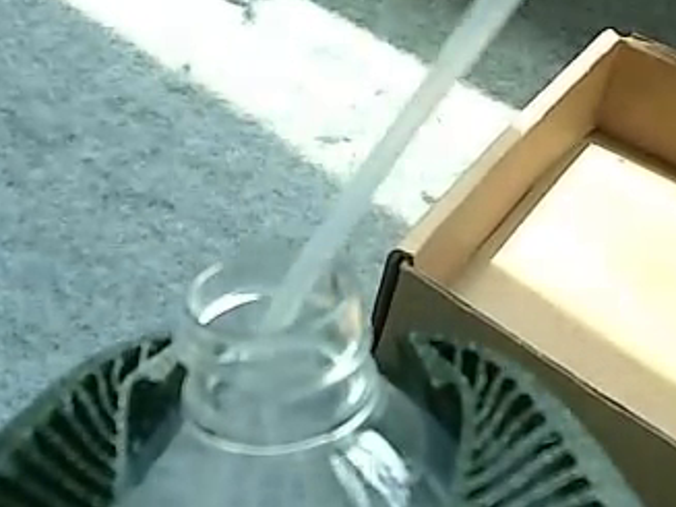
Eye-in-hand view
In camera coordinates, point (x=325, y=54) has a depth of 360 millimetres.
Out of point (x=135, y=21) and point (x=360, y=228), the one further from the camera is point (x=135, y=21).
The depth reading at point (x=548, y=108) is 286 millimetres.
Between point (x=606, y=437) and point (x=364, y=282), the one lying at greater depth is point (x=364, y=282).
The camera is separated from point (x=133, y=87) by 328 millimetres.
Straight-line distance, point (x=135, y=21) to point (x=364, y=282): 153 millimetres.
